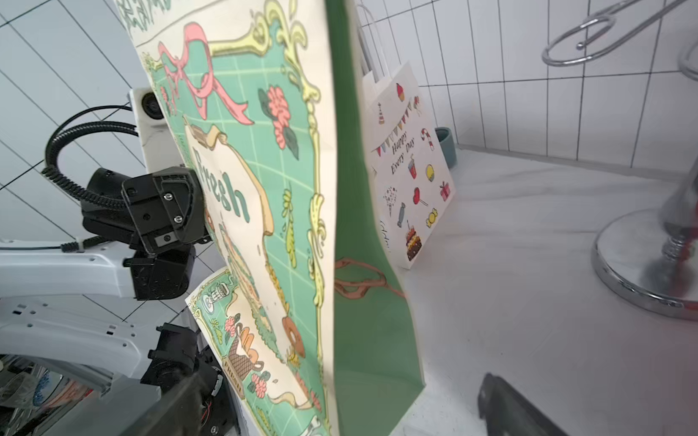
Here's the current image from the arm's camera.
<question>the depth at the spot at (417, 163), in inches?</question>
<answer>Approximately 20.3 in.</answer>
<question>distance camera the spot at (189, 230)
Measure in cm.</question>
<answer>Approximately 26.3 cm.</answer>
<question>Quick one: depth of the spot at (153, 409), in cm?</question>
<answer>Approximately 7.3 cm.</answer>
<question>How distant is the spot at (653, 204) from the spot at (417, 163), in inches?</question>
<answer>Approximately 13.3 in.</answer>
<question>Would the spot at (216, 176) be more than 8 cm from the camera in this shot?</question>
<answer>Yes.</answer>
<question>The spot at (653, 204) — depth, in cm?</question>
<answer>Approximately 42.5 cm.</answer>
